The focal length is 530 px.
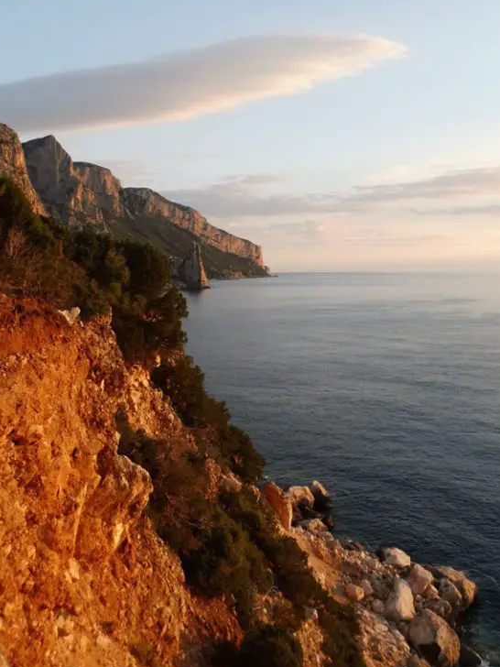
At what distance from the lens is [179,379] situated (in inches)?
1049

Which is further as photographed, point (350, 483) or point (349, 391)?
point (349, 391)

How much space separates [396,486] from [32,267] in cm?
3149

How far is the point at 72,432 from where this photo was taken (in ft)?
50.7

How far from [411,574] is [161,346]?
17.7m

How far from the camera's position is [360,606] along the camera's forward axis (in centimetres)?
2641

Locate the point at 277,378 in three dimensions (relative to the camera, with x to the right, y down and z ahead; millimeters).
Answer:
(3337, 5665, 67644)

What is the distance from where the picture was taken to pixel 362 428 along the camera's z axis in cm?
5048

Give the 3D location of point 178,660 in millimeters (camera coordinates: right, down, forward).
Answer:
(-2037, 9166, 15345)

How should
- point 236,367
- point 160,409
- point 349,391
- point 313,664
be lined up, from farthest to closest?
point 236,367 → point 349,391 → point 160,409 → point 313,664

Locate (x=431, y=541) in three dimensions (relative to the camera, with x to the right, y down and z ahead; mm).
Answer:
(11037, 12664, 33444)

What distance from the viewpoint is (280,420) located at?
172 ft

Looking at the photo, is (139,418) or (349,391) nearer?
(139,418)

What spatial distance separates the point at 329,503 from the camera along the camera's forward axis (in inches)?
1485

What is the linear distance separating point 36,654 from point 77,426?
620 centimetres

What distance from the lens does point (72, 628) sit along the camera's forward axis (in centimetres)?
1257

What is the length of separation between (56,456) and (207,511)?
7420 millimetres

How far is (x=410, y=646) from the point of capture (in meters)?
24.8

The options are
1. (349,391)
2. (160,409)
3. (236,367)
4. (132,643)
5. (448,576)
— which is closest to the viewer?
(132,643)

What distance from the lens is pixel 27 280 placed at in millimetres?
16529

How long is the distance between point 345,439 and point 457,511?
526 inches

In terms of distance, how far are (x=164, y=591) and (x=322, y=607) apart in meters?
8.99

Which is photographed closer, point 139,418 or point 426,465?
point 139,418
